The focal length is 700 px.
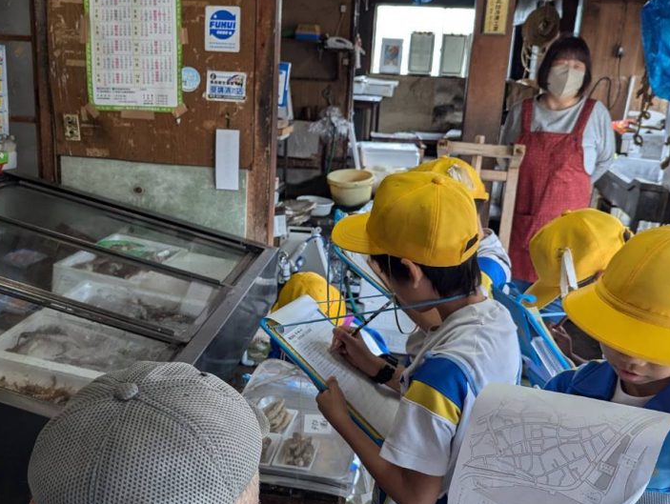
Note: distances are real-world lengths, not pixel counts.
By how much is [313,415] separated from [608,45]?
271 inches

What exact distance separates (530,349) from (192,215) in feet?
7.31

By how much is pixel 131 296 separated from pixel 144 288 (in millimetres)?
119

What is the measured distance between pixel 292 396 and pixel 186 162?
1.81 m

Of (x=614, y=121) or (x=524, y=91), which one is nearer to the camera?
(x=524, y=91)

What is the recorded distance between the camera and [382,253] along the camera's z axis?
198 centimetres

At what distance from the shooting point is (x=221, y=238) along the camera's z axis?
3896mm

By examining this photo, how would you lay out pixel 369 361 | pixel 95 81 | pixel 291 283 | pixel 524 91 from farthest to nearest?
pixel 524 91
pixel 95 81
pixel 291 283
pixel 369 361

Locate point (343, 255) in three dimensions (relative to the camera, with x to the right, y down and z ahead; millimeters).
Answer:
(33, 18, 3032)

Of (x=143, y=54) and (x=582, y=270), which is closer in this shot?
(x=582, y=270)

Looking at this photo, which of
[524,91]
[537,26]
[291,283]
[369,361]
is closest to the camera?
[369,361]

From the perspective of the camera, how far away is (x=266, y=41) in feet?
12.5

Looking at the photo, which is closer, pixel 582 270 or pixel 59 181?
pixel 582 270

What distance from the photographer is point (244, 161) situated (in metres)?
3.99

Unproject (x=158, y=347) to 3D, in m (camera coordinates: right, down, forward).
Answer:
(-0.65, 0.35, 2.54)

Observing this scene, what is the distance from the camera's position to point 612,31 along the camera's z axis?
8.06m

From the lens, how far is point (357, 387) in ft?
6.89

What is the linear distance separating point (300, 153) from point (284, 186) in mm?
840

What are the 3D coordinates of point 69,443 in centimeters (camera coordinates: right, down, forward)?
(-36, 26, 93)

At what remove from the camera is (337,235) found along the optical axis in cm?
239

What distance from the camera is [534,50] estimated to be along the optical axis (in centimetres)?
976

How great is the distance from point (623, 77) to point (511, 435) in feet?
25.8

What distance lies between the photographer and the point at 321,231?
577cm
